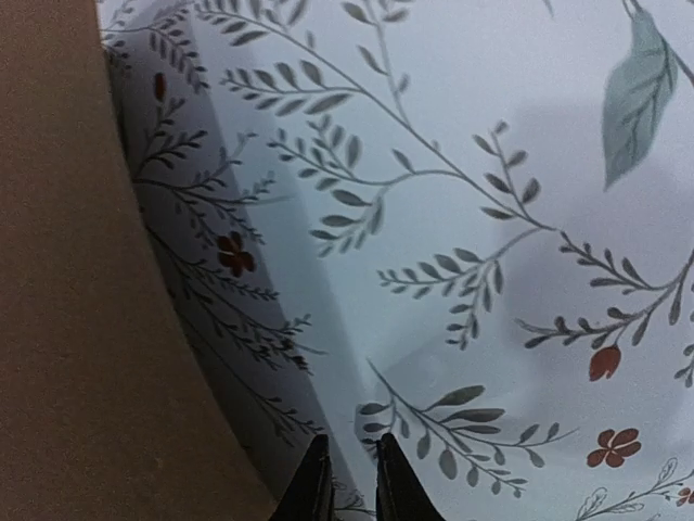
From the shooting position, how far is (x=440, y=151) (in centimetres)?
7.8

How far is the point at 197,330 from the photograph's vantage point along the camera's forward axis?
0.421 ft

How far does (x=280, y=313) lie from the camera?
10.9 centimetres

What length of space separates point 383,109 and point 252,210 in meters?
0.047

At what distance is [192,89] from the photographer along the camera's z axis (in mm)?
100

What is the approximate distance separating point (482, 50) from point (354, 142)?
3.7 cm

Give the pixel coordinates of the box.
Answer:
(76, 326)

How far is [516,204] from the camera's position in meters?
0.074

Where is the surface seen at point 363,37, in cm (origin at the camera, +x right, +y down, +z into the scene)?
(0.4, -5.2, 7.6)

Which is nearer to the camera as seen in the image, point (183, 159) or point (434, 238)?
point (434, 238)

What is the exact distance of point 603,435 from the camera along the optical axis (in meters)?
0.078

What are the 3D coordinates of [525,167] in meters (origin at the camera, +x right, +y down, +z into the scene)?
(0.038, -0.019, 0.071)

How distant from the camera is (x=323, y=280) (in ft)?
0.325

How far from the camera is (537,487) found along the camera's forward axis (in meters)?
0.091

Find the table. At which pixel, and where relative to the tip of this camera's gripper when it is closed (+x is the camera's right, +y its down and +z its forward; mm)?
[488,217], offset (30, -62, -16)

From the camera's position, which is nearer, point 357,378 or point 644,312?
point 644,312

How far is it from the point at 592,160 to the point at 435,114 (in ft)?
0.118

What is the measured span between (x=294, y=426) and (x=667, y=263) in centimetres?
12.4
